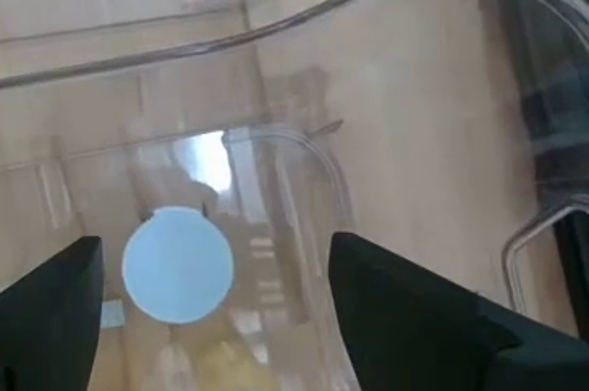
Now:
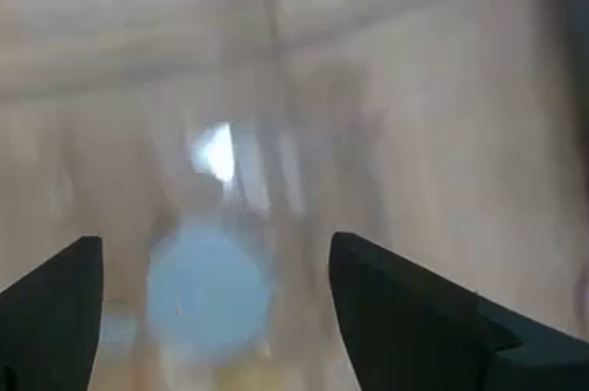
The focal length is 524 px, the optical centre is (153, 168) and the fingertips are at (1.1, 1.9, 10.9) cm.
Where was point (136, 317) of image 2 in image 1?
[120, 297]
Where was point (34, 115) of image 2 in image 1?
[27, 123]
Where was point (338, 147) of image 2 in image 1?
[306, 150]
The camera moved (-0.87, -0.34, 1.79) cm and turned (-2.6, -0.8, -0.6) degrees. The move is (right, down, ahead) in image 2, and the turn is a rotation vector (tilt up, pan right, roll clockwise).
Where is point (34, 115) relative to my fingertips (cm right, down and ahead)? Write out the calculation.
Match in image 1: (27, 123)
Lens distortion: too large to triangulate
Depth by eye ≈ 17.6 cm
Right of the camera = (x − centre x) × depth ÷ focal length = (34 − 153) × 17.6 ÷ 524 = -4.0 cm
Down from the camera = (y − centre y) × depth ÷ focal length = (115 − 168) × 17.6 ÷ 524 = -1.8 cm
From the fingertips = (right, down, depth) − fingertips = (-4.0, -1.8, 17.6) − (1.1, 1.9, 10.9) = (-5.1, -3.7, 6.7) cm
Between the fingers? no
